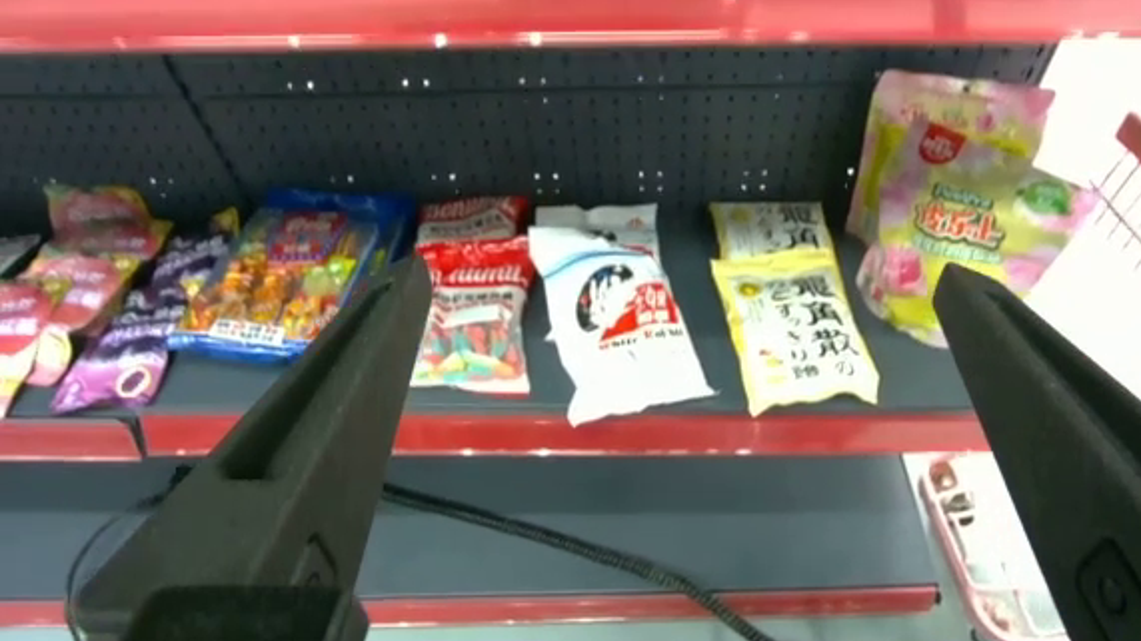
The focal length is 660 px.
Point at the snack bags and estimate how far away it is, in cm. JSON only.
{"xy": [608, 310], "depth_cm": 60.3}
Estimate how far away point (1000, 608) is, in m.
0.860
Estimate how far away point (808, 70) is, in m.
0.639
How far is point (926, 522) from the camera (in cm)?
91.4
